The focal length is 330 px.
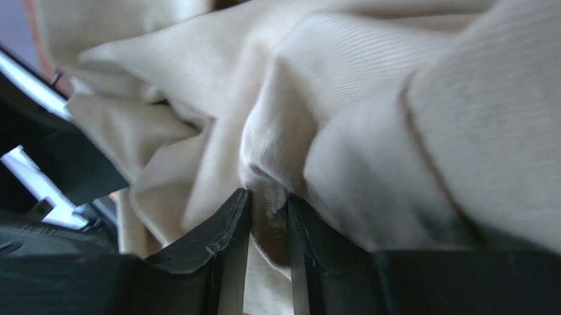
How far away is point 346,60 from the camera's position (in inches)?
4.06

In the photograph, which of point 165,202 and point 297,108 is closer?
point 297,108

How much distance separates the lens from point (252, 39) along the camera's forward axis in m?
0.127

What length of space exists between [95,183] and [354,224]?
0.563ft

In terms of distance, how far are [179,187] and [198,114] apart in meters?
0.038

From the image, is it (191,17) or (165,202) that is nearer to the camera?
(191,17)

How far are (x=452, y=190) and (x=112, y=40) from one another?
16.7 centimetres

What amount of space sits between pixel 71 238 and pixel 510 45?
0.514 feet

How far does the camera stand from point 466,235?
0.087 meters

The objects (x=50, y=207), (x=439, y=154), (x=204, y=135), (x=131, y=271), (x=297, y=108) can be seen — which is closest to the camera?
(x=131, y=271)

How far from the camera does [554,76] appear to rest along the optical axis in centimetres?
6.8

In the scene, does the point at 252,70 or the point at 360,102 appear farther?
the point at 252,70

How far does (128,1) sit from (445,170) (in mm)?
155

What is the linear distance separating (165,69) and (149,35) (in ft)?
0.058

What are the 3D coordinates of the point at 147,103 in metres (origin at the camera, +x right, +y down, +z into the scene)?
(-0.074, -0.030, 0.179)

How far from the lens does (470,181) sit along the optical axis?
0.081 m

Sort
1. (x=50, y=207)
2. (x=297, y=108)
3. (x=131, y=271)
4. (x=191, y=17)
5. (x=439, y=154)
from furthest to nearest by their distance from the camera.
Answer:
(x=50, y=207)
(x=191, y=17)
(x=297, y=108)
(x=439, y=154)
(x=131, y=271)

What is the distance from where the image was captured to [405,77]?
91 millimetres

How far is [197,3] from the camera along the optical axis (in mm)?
136

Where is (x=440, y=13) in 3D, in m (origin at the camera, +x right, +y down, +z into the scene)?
(0.046, -0.042, 0.096)

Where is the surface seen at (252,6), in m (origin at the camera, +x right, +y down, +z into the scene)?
(-0.011, -0.058, 0.125)

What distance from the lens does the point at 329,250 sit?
81 millimetres

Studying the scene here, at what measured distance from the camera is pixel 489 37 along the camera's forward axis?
0.075 metres
